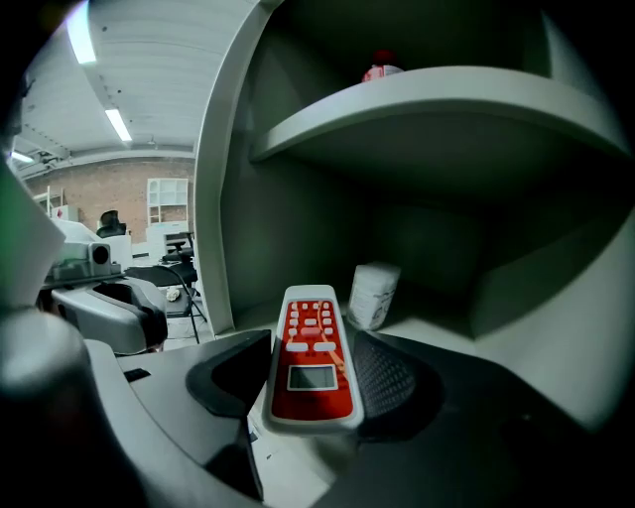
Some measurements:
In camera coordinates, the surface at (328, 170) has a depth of 212 millimeters.
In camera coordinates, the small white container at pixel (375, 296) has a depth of 158 millimeters.
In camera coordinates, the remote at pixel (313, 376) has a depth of 74 millimeters.
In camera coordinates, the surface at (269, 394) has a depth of 63 millimeters.
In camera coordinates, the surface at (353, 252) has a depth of 374 millimeters.
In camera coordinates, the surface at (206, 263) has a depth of 118 millimeters.
